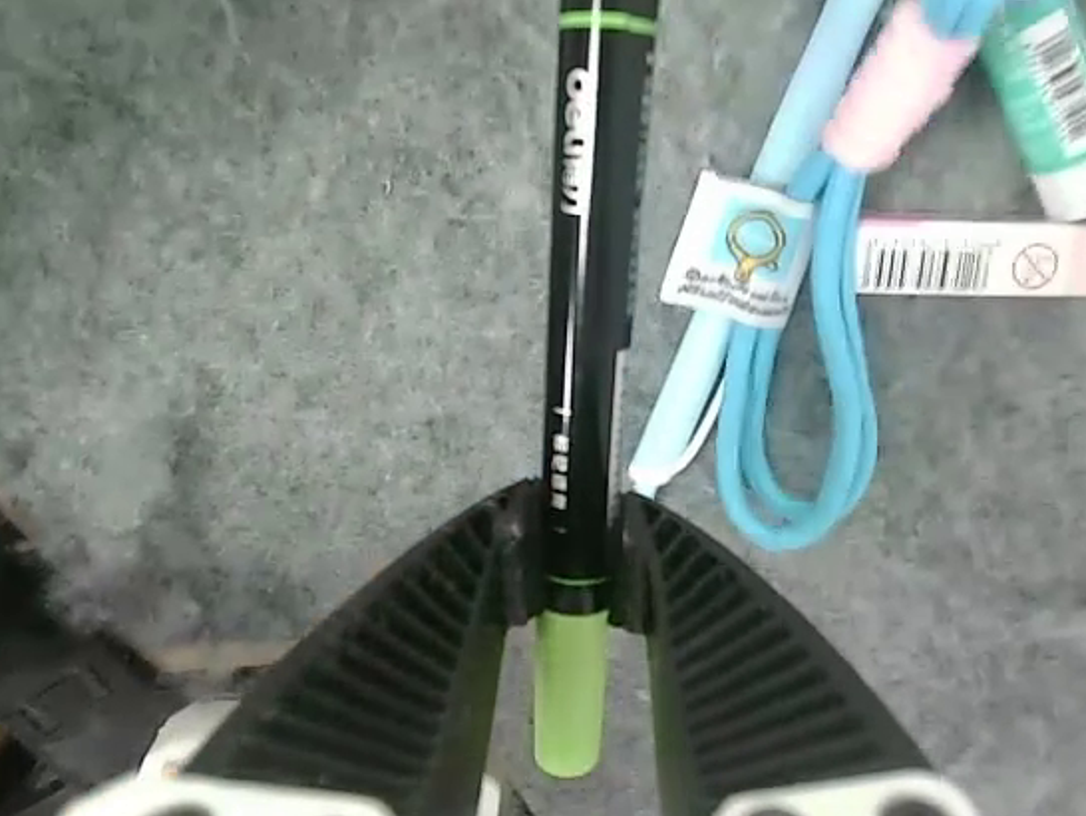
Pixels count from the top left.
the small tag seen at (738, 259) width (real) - 2.9 centimeters
